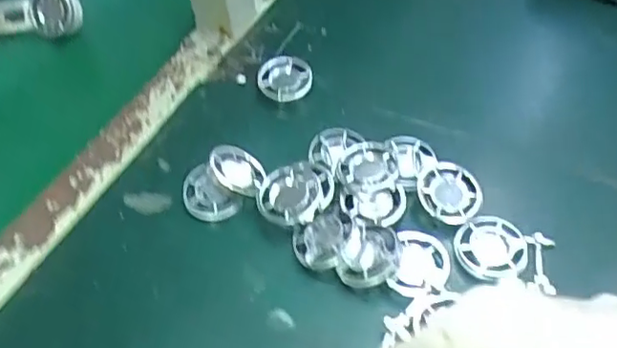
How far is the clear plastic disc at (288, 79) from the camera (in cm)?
45.4
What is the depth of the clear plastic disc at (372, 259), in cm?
34.5
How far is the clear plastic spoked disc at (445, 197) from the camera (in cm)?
37.4
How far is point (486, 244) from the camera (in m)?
0.346
